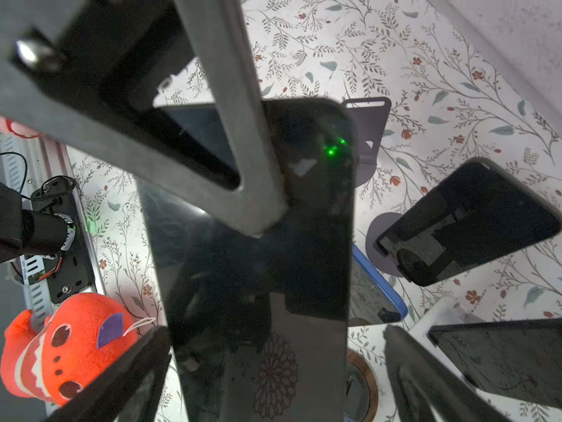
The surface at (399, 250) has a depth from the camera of 27.1 cm.
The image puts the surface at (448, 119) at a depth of 36.3 cm.
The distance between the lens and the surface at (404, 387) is 8.4 cm.
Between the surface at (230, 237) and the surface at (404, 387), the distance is 7.8 cm.
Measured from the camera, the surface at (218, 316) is 8.8 cm away.
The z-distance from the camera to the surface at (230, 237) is 7.8 cm.
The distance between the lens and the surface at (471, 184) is 18.4 cm.
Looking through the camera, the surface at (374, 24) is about 41.4 cm away.
